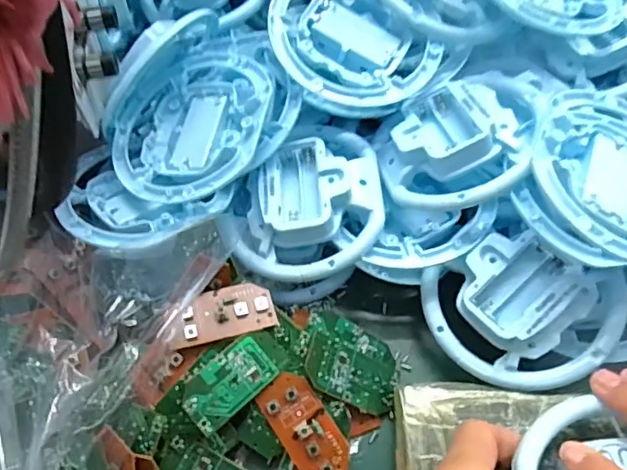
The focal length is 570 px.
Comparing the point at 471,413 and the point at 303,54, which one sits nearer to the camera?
the point at 471,413

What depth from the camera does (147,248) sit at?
0.969 feet

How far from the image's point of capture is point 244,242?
34.1 centimetres

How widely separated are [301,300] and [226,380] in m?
0.07

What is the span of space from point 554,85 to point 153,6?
0.28 meters

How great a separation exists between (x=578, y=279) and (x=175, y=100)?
25.7 cm

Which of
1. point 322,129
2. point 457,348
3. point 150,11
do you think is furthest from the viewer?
point 150,11

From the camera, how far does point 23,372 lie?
0.25 meters

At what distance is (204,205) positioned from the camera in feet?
1.08

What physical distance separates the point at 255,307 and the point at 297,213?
59 mm

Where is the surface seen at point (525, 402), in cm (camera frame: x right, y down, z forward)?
(11.2, 8.9, 31.1)

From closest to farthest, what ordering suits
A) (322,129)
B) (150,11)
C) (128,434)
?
(128,434) < (322,129) < (150,11)

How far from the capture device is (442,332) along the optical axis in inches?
12.88

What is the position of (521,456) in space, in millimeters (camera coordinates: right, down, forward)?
(98, 105, 275)

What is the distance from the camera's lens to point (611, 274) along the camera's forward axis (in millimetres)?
314

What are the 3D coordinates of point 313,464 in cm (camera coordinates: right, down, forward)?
(0.0, 12.1, 30.0)

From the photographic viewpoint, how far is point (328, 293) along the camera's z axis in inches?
14.12

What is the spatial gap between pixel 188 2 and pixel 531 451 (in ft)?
1.15

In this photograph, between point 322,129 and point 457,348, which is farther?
point 322,129

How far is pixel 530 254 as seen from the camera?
1.067 ft

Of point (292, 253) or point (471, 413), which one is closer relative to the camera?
point (471, 413)

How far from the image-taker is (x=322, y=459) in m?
0.30

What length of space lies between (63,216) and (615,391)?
29.8 cm
